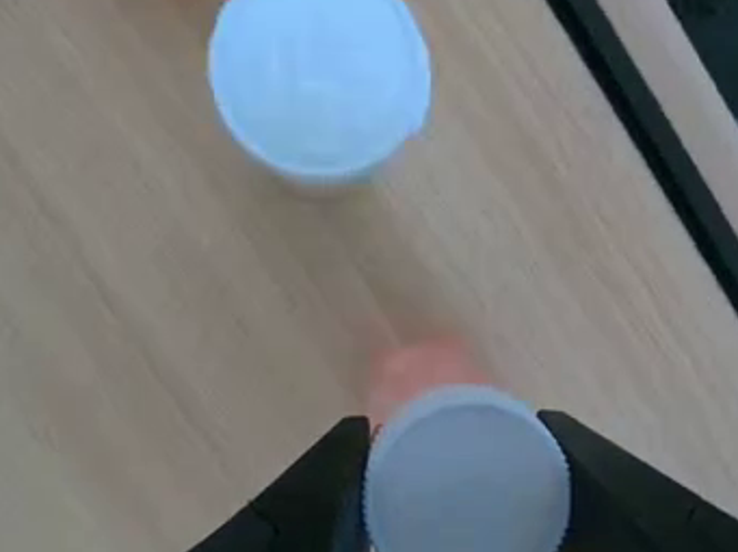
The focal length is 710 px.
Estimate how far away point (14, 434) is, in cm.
14.7
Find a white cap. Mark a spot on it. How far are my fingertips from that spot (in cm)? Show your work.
Where the fingertips would meet: pixel (447, 442), depth ≈ 10.9 cm
White cap: pixel (319, 72), depth ≈ 8.5 cm
Ahead = object depth - fingertip depth = 8.5 - 10.9 = -2.4 cm
Right of the fingertips ≈ -1.8 cm
Down from the fingertips ≈ -4.9 cm
Straight-line distance = √(ahead² + right² + down²) = √((-2.4)² + (-1.8)² + (-4.9)²) = 5.7 cm
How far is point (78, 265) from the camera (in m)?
0.145
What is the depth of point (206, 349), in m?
0.149
